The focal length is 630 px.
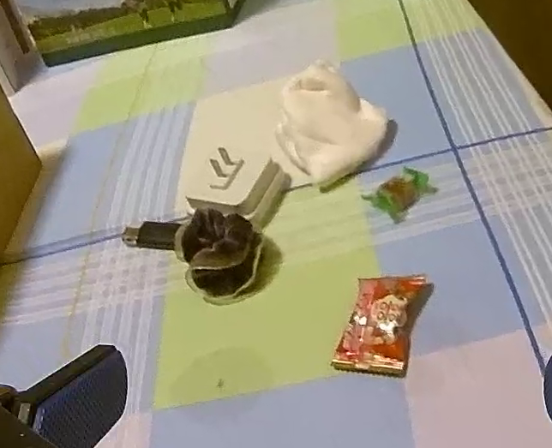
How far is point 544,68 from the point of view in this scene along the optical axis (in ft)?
3.060

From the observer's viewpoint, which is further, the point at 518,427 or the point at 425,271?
the point at 425,271

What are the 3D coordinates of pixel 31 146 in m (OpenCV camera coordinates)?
(-0.246, -0.076, 0.608)

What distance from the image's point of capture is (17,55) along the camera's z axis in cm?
81.2

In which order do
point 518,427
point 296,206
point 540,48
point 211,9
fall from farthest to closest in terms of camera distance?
point 540,48, point 211,9, point 296,206, point 518,427

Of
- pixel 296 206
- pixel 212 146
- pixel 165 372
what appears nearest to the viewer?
pixel 165 372

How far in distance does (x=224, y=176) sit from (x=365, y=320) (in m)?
0.169

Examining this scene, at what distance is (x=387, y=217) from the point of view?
17.36 inches

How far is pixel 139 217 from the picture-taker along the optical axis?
521 millimetres

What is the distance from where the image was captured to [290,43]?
67.0 cm

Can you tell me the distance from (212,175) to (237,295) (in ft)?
0.334

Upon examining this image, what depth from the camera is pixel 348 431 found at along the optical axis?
326mm

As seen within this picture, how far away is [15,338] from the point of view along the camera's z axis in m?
0.454

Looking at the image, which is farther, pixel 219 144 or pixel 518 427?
pixel 219 144

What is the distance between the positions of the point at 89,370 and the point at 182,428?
10.46 inches

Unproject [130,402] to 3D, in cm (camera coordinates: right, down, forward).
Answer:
(-9.1, 11.0, 38.1)

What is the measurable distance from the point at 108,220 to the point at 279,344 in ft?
0.707

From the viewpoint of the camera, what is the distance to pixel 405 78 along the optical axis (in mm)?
559

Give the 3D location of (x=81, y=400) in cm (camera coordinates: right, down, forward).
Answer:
(-3.4, 3.1, 10.5)

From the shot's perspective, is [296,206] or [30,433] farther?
[296,206]

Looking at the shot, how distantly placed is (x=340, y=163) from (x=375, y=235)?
0.235 ft

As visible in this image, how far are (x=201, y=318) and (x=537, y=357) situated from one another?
215 mm

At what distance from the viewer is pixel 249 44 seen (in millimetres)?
697
